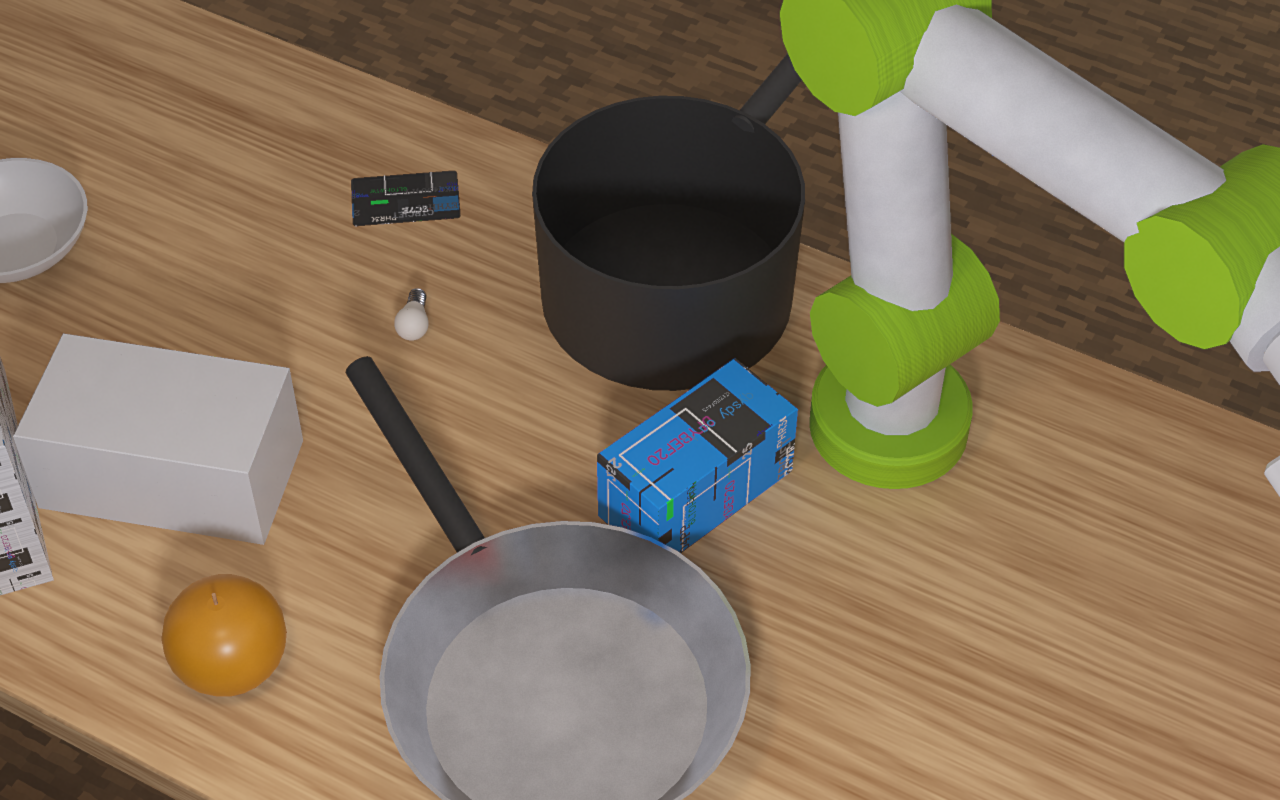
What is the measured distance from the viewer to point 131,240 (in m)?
1.70

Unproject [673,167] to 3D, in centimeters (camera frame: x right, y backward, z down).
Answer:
(2.6, -168.9, -18.3)

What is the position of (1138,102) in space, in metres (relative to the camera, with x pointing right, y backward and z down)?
(0.692, -2.984, -0.413)

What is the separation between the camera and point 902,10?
128.0 cm

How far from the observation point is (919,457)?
151.9cm

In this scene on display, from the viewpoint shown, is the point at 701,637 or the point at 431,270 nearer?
the point at 701,637

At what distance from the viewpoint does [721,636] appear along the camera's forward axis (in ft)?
4.68

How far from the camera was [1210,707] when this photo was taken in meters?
1.43

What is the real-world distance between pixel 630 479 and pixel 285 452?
256 mm

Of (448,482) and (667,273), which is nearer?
(448,482)

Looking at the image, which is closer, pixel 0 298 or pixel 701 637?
pixel 701 637

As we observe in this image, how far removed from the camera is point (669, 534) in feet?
4.84

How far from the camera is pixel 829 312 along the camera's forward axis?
1.46 metres

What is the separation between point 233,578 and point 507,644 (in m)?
0.19

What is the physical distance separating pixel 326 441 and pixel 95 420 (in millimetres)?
174

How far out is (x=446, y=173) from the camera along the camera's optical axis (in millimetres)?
1745

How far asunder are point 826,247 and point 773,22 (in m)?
0.45

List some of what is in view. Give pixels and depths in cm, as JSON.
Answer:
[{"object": "card", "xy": [405, 198], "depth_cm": 172.7}, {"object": "box", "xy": [698, 458], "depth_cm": 146.9}]
